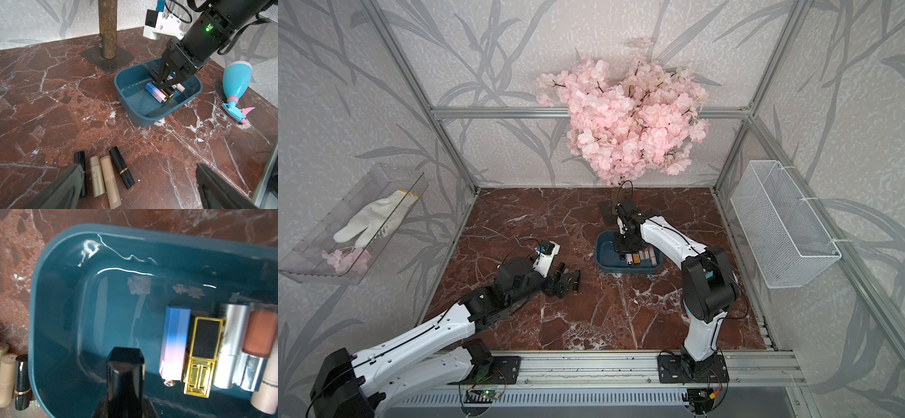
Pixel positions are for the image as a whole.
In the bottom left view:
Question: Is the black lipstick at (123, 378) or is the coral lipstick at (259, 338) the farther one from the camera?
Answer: The coral lipstick

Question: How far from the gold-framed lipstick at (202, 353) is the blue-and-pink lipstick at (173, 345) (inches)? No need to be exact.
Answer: 1in

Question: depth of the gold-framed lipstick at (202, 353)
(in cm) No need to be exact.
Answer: 14cm

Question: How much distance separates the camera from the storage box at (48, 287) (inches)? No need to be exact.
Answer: 5in

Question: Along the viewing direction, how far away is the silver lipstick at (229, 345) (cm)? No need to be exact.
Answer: 13cm

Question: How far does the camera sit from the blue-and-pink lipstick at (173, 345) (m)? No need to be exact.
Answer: 0.14m

